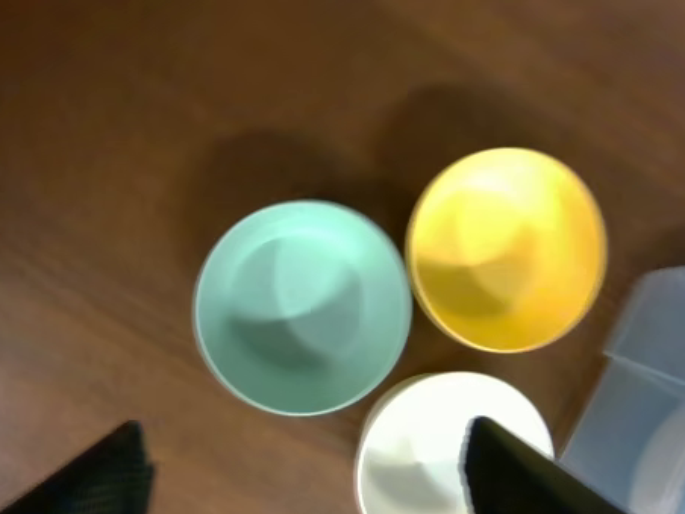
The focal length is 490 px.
Closer to the gripper's fingertips: the teal cup or the white bowl at 409,481?

the teal cup

gripper too close to the container at 679,449. which way should it move sideways, left or right?

left

in the photo, does the container at 679,449 have to go down or up to get to the teal cup?

up

